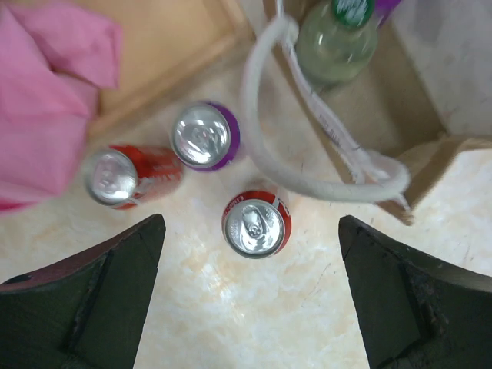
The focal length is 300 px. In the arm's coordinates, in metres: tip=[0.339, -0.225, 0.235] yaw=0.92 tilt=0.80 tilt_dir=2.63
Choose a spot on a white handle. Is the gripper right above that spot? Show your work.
White handle: pixel (282, 28)
Where the gripper would land: (273, 195)
Gap right in the picture ≈ 0.011 m
Gap up in the picture ≈ 0.120 m
Picture right, in the arm's axes = (cos(yaw), sin(yaw)) = (cos(0.92), sin(0.92)) = (0.606, 0.796)
Picture up, in the arm's axes = (-sin(yaw), cos(yaw)) = (-0.796, 0.606)
Move = gap right * picture right + gap up * picture up = 0.011 * (0.606, 0.796) + 0.120 * (-0.796, 0.606) = (-0.089, 0.081) m
Target = tip + move = (0.339, -0.225) + (-0.089, 0.081) = (0.250, -0.144) m
Distance to move = sqrt((-0.089)^2 + 0.081^2) = 0.120 m
Lined up (within 0.02 m)? 0.120 >= 0.02, so no
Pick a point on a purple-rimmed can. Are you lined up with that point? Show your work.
Purple-rimmed can: pixel (205, 138)
Where the gripper would land: (273, 195)
Gap right in the picture ≈ -0.058 m
Gap up in the picture ≈ 0.051 m
Picture right, in the arm's axes = (cos(yaw), sin(yaw)) = (cos(0.92), sin(0.92)) = (0.606, 0.796)
Picture up, in the arm's axes = (-sin(yaw), cos(yaw)) = (-0.796, 0.606)
Move = gap right * picture right + gap up * picture up = -0.058 * (0.606, 0.796) + 0.051 * (-0.796, 0.606) = (-0.076, -0.015) m
Target = tip + move = (0.339, -0.225) + (-0.076, -0.015) = (0.263, -0.240) m
Distance to move = sqrt((-0.076)^2 + (-0.015)^2) = 0.077 m
Lined up (within 0.02 m)? 0.077 >= 0.02, so no
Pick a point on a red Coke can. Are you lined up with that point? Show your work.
Red Coke can: pixel (125, 176)
Where the gripper would land: (273, 195)
Gap right in the picture ≈ -0.135 m
Gap up in the picture ≈ 0.018 m
Picture right, in the arm's axes = (cos(yaw), sin(yaw)) = (cos(0.92), sin(0.92)) = (0.606, 0.796)
Picture up, in the arm's axes = (-sin(yaw), cos(yaw)) = (-0.796, 0.606)
Move = gap right * picture right + gap up * picture up = -0.135 * (0.606, 0.796) + 0.018 * (-0.796, 0.606) = (-0.096, -0.097) m
Target = tip + move = (0.339, -0.225) + (-0.096, -0.097) = (0.243, -0.322) m
Distance to move = sqrt((-0.096)^2 + (-0.097)^2) = 0.136 m
Lined up (within 0.02 m)? 0.136 >= 0.02, so no
